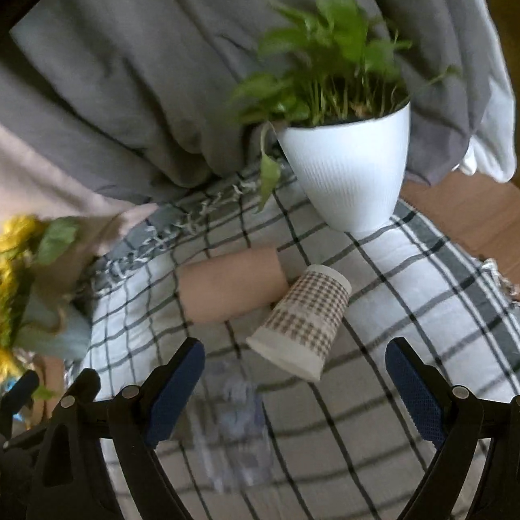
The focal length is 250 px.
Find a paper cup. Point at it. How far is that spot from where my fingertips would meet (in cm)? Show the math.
Where the fingertips would meet: at (295, 340), depth ≈ 12.9 cm
Paper cup: at (295, 337), depth ≈ 18.7 cm
Ahead = object depth − fingertip depth = 18.7 − 12.9 = 5.8 cm
Right of the fingertips ≈ 0.0 cm
Down from the fingertips ≈ 1.4 cm
Total distance = √(ahead² + right² + down²) = √(5.8² + 0.0² + 1.4²) = 6.0 cm
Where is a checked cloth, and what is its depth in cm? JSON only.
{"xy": [352, 457], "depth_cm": 17.5}
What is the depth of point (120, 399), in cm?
6.2
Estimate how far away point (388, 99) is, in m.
0.177
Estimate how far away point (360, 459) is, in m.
0.171
